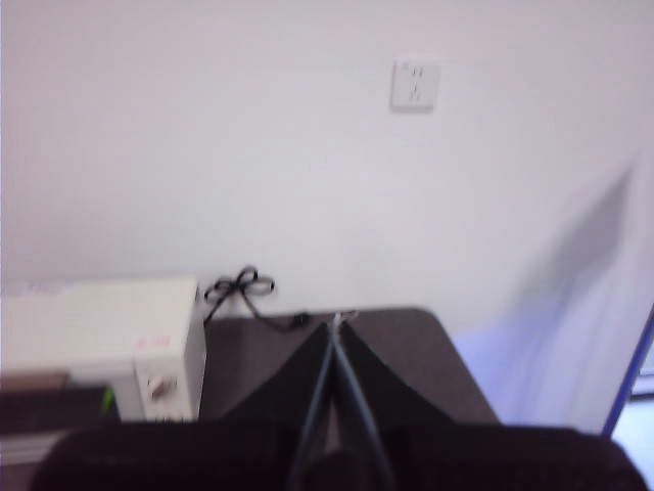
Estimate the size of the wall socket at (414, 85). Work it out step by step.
Physical size ≈ 8.8 cm
Edge pixels: (393, 84), (438, 87)
Size in pixels = √((438 - 393)² + (87 - 84)²) = 45 px
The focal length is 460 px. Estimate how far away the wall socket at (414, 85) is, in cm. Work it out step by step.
Distance = focal length · physical size / size in pixels = 460 · 8.8 / 45 = 90.0 cm
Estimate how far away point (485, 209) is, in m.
1.037
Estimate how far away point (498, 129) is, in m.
0.954
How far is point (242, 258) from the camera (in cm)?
97.0
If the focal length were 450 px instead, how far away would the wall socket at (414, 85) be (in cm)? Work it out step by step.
Distance = focal length · physical size / size in pixels = 450 · 8.8 / 45 = 88.0 cm
